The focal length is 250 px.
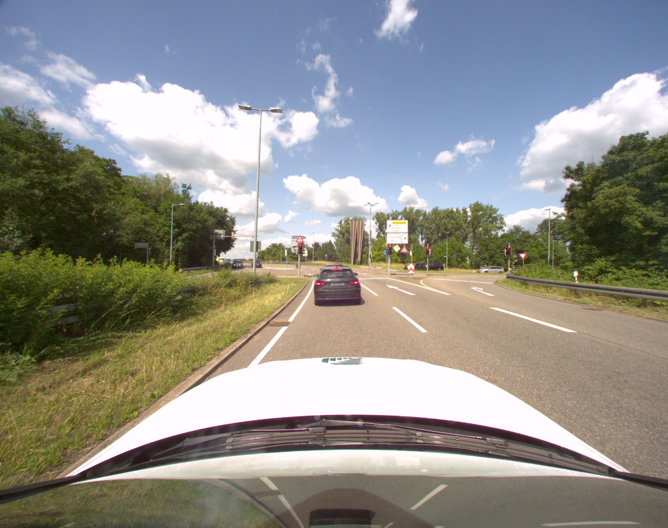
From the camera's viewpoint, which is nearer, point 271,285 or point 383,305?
point 383,305

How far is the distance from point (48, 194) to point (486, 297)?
2543 centimetres

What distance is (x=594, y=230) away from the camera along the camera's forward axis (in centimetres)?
2087

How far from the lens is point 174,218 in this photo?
1283 inches

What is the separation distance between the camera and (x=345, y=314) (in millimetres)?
7413

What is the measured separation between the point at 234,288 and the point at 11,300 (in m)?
6.39

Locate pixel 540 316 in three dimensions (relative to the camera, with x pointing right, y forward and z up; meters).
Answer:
(5.70, 7.08, -1.52)

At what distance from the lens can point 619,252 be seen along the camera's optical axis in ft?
63.4

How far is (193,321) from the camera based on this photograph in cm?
553

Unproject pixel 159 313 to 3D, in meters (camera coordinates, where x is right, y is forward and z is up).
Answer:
(-3.81, 5.31, -1.06)

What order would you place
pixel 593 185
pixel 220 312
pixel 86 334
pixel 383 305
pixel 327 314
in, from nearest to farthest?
pixel 86 334 < pixel 220 312 < pixel 327 314 < pixel 383 305 < pixel 593 185

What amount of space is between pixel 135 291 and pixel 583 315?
1173 cm

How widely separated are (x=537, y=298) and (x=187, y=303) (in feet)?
44.9

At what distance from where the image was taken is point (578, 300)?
394 inches

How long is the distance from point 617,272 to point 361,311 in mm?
18819

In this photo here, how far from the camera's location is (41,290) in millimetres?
3472

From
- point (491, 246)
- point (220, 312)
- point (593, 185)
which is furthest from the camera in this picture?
point (491, 246)

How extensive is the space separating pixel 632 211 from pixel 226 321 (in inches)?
972

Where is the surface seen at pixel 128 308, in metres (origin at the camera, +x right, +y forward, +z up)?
(-3.80, 4.53, -0.82)

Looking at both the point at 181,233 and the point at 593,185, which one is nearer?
the point at 593,185

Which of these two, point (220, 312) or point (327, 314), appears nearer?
point (220, 312)

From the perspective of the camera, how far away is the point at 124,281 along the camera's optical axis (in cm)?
456

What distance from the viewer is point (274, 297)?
32.9 feet
